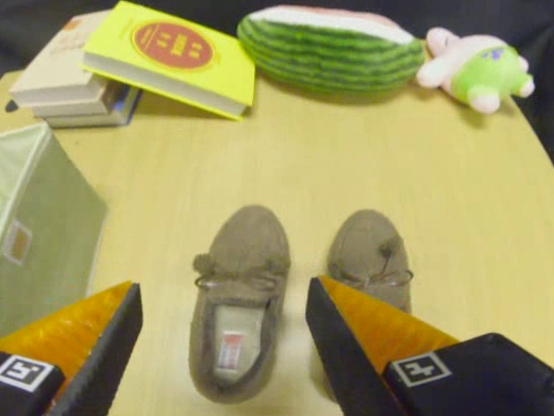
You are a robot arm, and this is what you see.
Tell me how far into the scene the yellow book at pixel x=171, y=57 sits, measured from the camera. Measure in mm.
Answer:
About 430 millimetres
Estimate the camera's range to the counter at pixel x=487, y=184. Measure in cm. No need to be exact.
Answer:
About 40 centimetres
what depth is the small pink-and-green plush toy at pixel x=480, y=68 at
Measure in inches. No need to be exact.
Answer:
About 17 inches
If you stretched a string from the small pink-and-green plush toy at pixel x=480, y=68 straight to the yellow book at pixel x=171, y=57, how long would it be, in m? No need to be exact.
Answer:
About 0.48 metres
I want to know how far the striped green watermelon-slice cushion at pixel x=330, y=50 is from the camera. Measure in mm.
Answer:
About 426 millimetres
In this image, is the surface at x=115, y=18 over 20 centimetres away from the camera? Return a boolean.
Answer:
True
